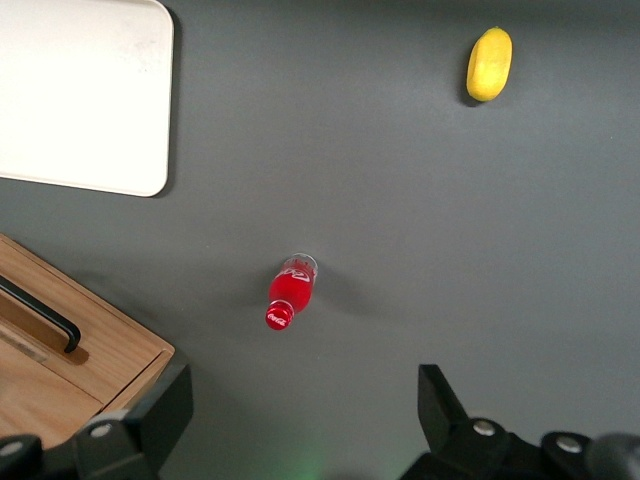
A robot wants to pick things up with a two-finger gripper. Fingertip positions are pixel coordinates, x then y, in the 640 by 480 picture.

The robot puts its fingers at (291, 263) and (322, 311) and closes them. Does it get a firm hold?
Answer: No

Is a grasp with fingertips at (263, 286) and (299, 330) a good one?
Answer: Yes

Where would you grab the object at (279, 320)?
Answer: [[261, 300], [302, 317]]

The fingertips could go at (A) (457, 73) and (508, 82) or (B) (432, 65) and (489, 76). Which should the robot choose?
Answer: A

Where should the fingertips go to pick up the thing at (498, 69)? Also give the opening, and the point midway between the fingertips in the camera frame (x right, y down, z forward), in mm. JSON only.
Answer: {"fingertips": [[460, 61], [510, 71]], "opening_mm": 68, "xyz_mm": [215, -233, 510]}

